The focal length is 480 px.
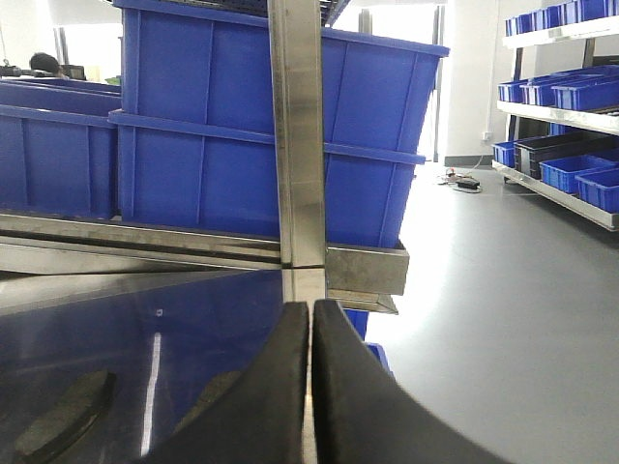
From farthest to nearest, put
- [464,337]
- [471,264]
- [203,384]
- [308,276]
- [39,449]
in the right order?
[471,264]
[464,337]
[308,276]
[203,384]
[39,449]

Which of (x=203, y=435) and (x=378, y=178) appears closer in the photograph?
(x=203, y=435)

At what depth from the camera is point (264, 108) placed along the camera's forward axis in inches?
27.51

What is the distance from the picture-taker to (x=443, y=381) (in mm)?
1860

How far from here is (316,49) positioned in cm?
58.5

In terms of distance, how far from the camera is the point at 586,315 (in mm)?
2309

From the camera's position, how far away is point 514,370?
6.282ft

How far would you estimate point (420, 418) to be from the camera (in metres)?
0.068

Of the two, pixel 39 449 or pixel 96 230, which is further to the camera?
pixel 96 230

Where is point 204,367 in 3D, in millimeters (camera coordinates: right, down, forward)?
(-96, 140, 444)

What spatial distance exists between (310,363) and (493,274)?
9.506 ft

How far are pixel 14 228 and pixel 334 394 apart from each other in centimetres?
74.9

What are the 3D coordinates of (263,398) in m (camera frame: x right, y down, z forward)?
(-0.007, 0.029, 0.076)

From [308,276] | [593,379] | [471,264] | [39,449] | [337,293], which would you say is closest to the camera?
[39,449]

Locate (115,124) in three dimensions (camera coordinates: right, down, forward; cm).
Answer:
(-29.3, -14.1, 73.0)

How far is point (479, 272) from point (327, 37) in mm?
2442

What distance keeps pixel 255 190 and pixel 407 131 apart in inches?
9.72

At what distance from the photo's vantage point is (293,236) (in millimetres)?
657

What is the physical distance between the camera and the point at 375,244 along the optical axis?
76.5cm

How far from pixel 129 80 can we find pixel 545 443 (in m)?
1.619

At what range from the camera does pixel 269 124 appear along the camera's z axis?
704 mm

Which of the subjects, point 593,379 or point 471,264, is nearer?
point 593,379

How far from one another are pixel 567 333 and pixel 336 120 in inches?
77.19
